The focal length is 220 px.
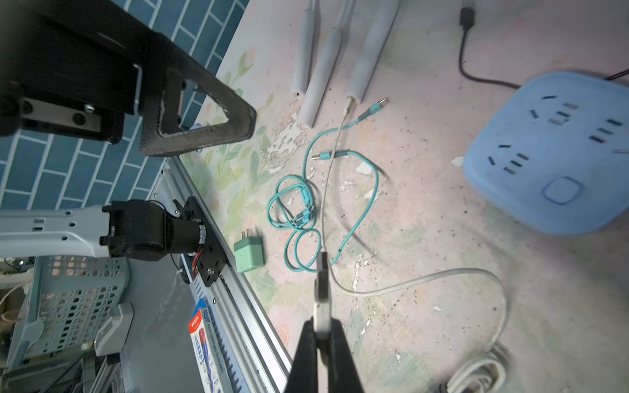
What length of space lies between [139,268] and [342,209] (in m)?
0.660

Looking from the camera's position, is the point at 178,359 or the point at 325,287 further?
the point at 178,359

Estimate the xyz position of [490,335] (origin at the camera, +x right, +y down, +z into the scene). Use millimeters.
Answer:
(148, 105, 188)

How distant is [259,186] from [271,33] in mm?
293

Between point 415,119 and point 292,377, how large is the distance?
262mm

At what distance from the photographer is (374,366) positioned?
0.776 ft

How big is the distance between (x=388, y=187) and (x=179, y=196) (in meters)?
0.517

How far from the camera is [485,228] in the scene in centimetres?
20.2

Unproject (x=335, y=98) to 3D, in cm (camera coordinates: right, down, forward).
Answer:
(2.7, -14.4, 32.4)

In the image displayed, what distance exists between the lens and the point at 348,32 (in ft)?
1.083

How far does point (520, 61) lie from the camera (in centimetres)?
20.7

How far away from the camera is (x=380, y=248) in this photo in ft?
0.829

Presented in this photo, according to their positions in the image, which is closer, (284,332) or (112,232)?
(284,332)

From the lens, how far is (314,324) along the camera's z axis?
3.39 inches

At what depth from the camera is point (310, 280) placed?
11.80 inches

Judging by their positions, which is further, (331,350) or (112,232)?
(112,232)

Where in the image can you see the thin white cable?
[332, 163]

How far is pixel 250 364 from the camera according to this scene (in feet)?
1.100
